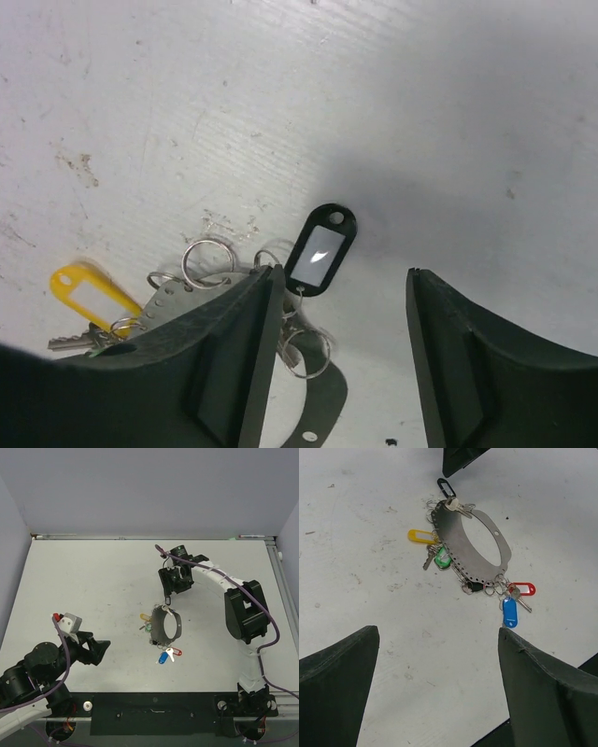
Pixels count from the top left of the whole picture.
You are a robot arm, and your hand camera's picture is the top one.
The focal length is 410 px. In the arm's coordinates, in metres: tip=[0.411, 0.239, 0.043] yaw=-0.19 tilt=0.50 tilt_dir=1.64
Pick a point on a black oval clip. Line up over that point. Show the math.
Black oval clip: pixel (320, 250)
Spot straight below the gripper: (354, 238)
Gap right in the image ~ -0.016 m
Gap up in the image ~ -0.007 m
Image right, in the arm's axes = (cos(yaw), sin(yaw)) = (cos(-0.19), sin(-0.19)) = (0.982, -0.189)
Image up, in the arm's axes = (-sin(yaw), cos(yaw)) = (0.189, 0.982)
Move = gap right * image right + gap up * image up = -0.016 * (0.982, -0.189) + (-0.007) * (0.189, 0.982) = (-0.017, -0.004) m
Goal = tip + move = (0.411, 0.239) + (-0.017, -0.004) = (0.394, 0.235) m
Length of the move = sqrt((-0.017)**2 + (-0.004)**2) = 0.017 m
Lined up already (within 0.02 m)? 0.017 < 0.02, so yes
